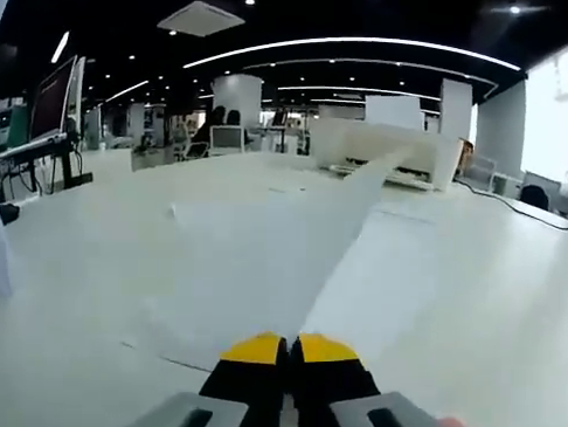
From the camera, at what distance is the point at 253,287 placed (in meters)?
0.17

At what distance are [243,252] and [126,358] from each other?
0.451 feet

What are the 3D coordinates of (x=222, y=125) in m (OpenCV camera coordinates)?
(-0.814, -1.170, 3.064)

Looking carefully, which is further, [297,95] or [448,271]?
[297,95]

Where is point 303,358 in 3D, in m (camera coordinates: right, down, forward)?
(0.007, 0.056, 0.083)

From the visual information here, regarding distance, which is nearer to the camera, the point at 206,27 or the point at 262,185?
the point at 262,185

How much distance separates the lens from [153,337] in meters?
0.11

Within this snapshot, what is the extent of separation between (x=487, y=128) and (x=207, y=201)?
236.40 inches

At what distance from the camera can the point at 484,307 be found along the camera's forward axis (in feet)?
0.44

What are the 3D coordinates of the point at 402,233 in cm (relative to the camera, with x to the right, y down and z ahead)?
(14.2, 2.3, 27.1)

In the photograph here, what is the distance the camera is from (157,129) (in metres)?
4.89

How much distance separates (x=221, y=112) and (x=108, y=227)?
3.23 meters

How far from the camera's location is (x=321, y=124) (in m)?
0.63

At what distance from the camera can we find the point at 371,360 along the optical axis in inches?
4.14

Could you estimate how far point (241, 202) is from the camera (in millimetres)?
353

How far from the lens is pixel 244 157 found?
0.91m

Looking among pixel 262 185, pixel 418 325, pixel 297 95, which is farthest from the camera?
pixel 297 95

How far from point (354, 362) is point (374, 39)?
4.36m

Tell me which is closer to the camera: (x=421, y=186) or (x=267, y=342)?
(x=267, y=342)

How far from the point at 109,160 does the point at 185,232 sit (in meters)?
1.96

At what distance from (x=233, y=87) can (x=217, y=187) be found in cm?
564.9

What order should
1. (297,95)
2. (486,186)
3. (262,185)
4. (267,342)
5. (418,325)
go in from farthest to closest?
1. (297,95)
2. (486,186)
3. (262,185)
4. (418,325)
5. (267,342)

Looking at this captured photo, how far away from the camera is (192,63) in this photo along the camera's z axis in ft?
14.61
